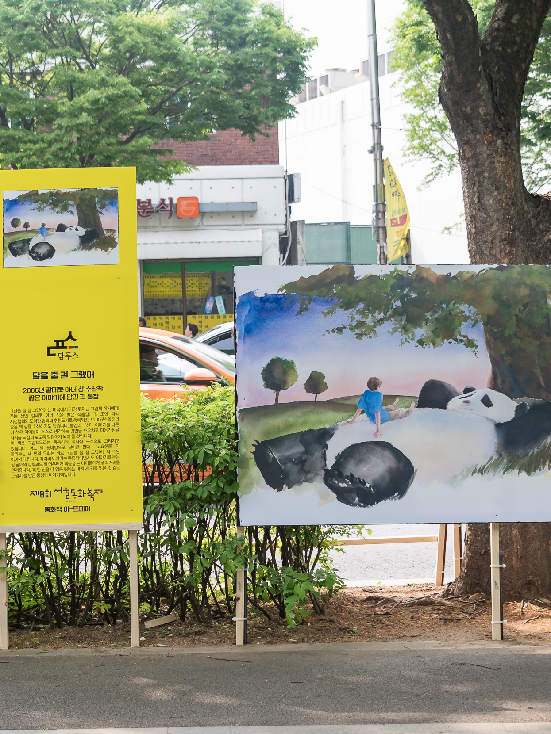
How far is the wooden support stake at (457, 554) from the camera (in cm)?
634.0
